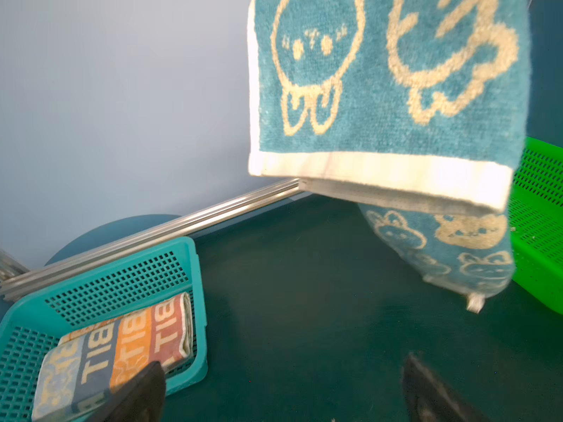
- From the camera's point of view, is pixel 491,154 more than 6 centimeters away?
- yes
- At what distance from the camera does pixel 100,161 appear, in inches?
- 18.8 inches
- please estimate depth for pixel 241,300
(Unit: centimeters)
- 45.1 centimeters
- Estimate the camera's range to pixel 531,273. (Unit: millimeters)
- 354 millimeters
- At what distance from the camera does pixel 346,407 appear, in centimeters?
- 31.9 centimeters
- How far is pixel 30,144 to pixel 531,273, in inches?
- 33.4 inches
